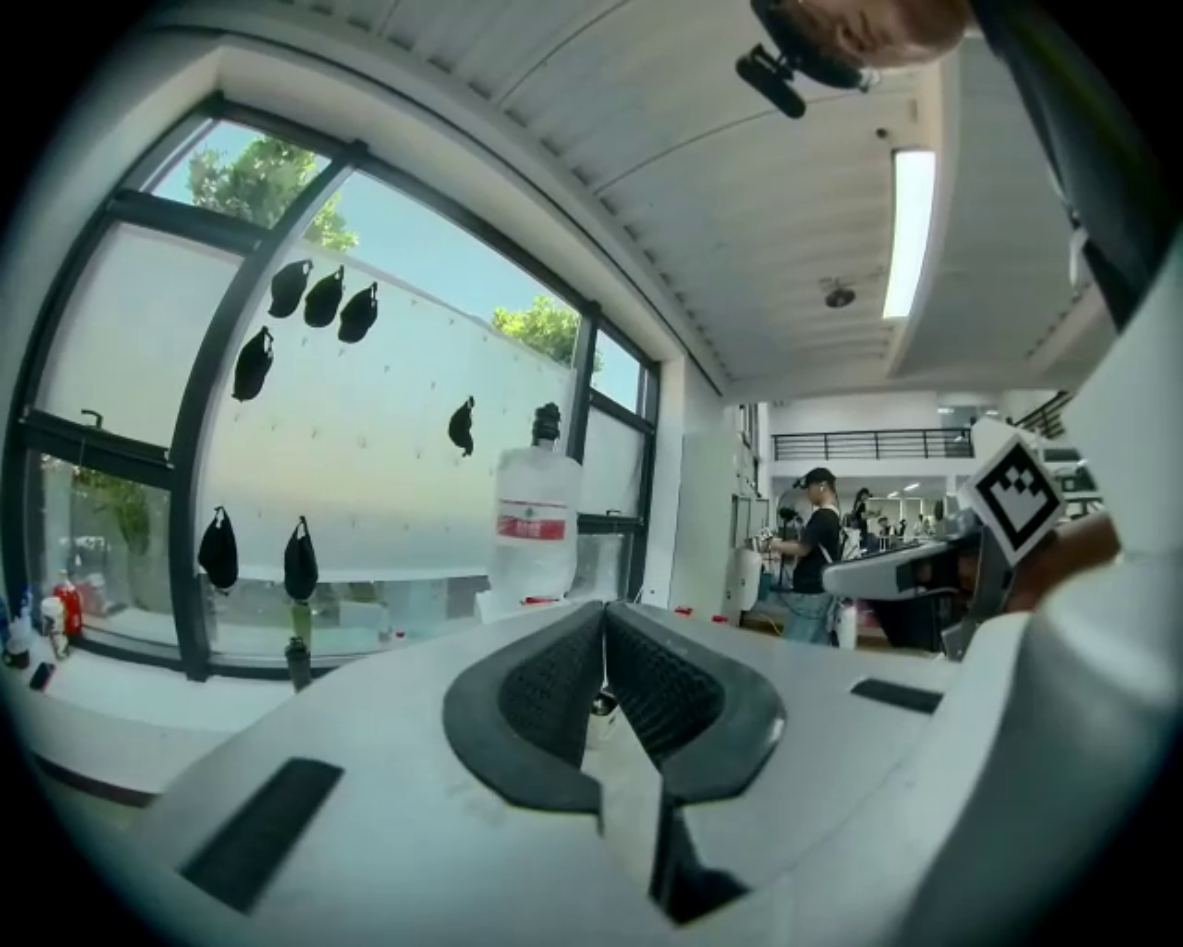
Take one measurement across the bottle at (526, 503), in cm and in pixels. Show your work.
Real span ≈ 22.7 cm
Endpoints: (496, 502), (576, 506)
Span in pixels = sqrt((576 - 496)^2 + (506 - 502)^2) = 80 px
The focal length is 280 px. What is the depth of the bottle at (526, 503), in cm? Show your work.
Distance = focal length * real span / span in pixels = 280 * 22.7 / 80 = 79.5 cm
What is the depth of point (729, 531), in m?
1.91
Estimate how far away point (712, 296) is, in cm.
194.5
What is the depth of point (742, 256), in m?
1.49
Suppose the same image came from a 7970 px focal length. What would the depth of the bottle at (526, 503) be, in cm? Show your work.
Distance = focal length * real span / span in pixels = 7970 * 22.7 / 80 = 2261.5 cm
